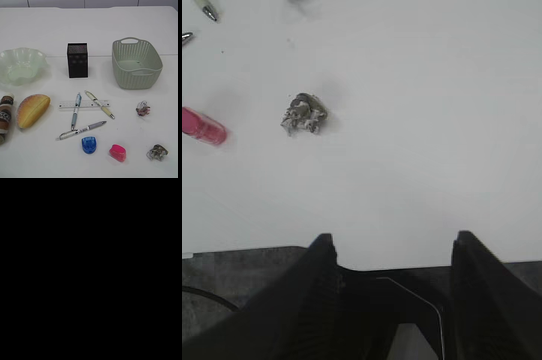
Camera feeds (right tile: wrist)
<question>Which way to the pink sharpener at (x=201, y=126) from the tool tip, left or right? Tell me briefly.</question>
<answer>For the pink sharpener at (x=201, y=126), it's left.</answer>
<question>How far off are the gripper fingertips from the crumpled paper at (x=305, y=112)? Report lengths in mm. Tell me briefly.</question>
<answer>approx 215 mm</answer>
<question>Tell me the along-axis distance from the gripper's tips to the pink sharpener at (x=201, y=126). Report lengths in mm. Tell me briefly.</question>
<answer>I'd say 204 mm.</answer>
